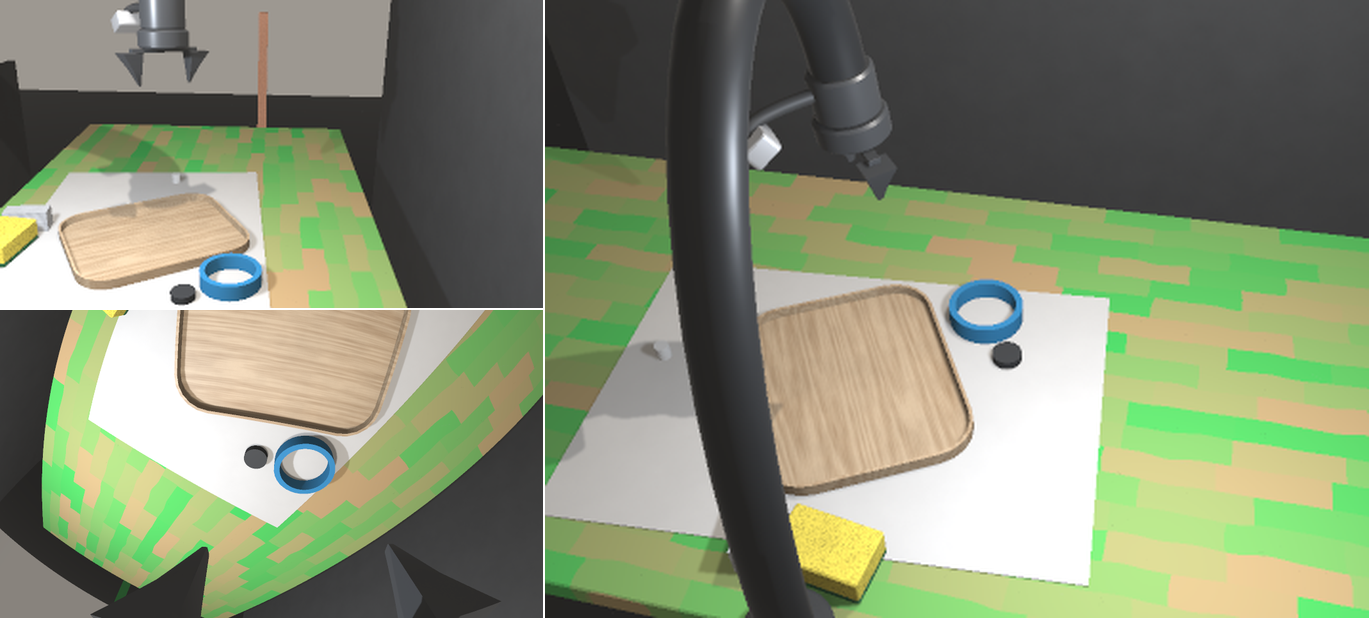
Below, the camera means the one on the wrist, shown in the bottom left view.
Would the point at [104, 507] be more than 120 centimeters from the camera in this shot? No
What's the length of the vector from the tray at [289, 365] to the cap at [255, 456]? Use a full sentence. The distance from the tray at [289, 365] to the cap at [255, 456] is 14.7 centimeters.
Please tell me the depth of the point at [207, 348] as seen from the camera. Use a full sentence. Looking through the camera, the point at [207, 348] is about 31.9 centimeters away.
